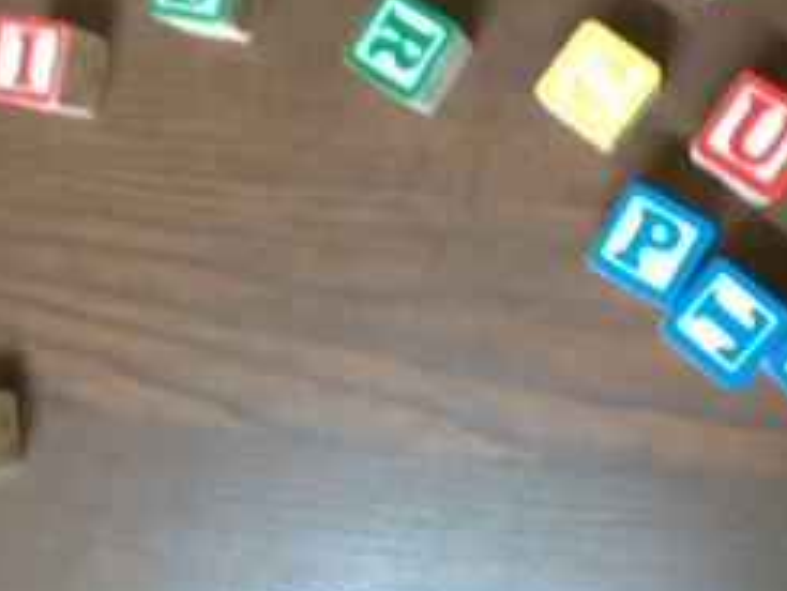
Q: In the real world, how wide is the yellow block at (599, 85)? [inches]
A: 1.2 inches
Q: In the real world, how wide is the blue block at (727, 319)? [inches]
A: 1.2 inches
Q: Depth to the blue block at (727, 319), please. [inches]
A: 12.6 inches
